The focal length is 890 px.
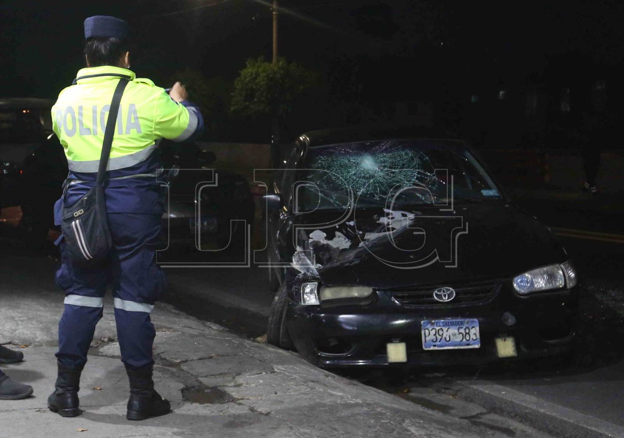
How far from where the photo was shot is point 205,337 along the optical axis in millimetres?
6074

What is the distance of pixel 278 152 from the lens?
90.2ft

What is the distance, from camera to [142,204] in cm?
410

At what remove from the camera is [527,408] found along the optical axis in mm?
4762

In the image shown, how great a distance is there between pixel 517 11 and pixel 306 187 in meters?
31.7

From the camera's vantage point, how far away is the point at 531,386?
5.32 metres

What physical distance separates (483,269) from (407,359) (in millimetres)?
692

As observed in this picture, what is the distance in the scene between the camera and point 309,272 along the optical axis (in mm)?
5488

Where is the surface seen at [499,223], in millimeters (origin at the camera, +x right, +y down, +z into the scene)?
(1240, 33, 5891)

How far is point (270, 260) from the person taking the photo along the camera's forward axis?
7570 millimetres

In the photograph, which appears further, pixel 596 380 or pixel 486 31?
pixel 486 31

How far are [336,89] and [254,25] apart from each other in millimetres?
8215

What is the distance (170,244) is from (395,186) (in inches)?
169

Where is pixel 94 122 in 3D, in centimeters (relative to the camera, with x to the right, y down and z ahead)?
(-100, -44, 411)

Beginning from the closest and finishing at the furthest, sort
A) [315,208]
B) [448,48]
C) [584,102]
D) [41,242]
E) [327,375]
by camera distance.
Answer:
[327,375] → [315,208] → [41,242] → [584,102] → [448,48]

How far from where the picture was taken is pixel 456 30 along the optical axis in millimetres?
39312

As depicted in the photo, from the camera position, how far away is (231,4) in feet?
116

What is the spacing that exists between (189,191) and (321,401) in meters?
6.06

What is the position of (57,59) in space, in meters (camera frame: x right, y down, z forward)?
(-14.83, -9.30, 52.00)

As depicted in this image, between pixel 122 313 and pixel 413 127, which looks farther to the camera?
pixel 413 127

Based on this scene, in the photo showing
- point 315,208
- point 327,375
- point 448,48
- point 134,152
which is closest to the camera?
point 134,152

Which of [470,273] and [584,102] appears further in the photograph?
[584,102]

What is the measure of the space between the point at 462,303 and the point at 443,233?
0.69 meters
